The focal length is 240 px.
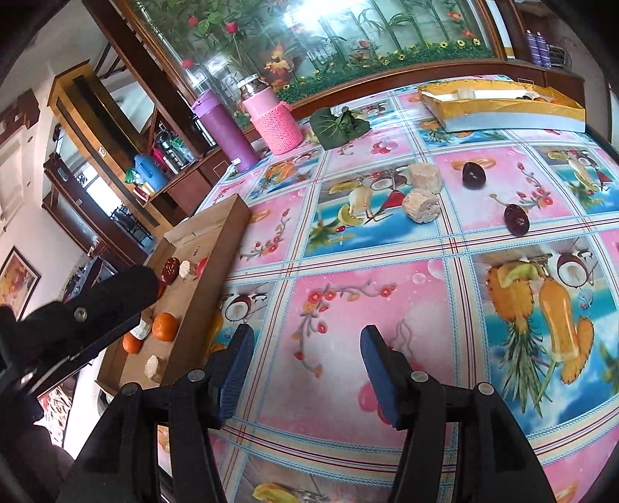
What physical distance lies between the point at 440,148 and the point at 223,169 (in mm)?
1487

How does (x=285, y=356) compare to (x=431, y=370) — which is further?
(x=285, y=356)

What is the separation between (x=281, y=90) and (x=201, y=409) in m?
1.476

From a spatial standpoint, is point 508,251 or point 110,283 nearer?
point 110,283

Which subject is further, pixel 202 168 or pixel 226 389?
pixel 202 168

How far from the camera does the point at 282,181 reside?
36.2cm

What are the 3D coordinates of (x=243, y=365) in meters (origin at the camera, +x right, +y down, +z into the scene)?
(-0.028, 0.044, 0.098)

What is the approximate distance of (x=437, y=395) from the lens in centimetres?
6.3

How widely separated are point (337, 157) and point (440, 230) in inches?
8.83

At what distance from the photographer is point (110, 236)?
268.7 centimetres

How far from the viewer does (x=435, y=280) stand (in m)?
0.146

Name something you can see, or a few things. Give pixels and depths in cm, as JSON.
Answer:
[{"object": "tray", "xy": [217, 247], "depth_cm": 25.3}]

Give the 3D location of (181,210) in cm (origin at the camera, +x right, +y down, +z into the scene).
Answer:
(-120.7, -54.8, 202.8)

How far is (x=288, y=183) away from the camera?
0.344 metres

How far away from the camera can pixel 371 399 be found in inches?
4.65

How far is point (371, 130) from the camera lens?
0.352m

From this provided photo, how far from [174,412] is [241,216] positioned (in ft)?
0.935

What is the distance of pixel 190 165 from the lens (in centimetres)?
141.5
